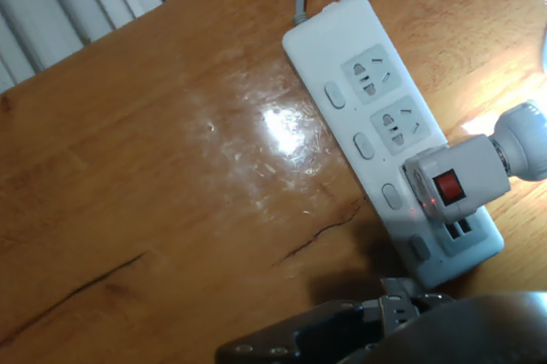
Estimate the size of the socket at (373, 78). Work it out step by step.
Physical size ≈ 3.4 cm
Opposite edges: (359, 53), (383, 94)
Apparent size = √((383 - 359)² + (94 - 53)²) = 48 px
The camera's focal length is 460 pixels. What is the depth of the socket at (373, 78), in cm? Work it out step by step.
Depth = focal length × physical size / apparent size = 460 × 3.4 / 48 = 32.6 cm
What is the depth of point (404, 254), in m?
0.34
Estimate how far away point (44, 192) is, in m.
0.36
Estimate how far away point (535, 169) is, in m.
0.28
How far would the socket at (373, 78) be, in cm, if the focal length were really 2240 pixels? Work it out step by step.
Depth = focal length × physical size / apparent size = 2240 × 3.4 / 48 = 158.7 cm
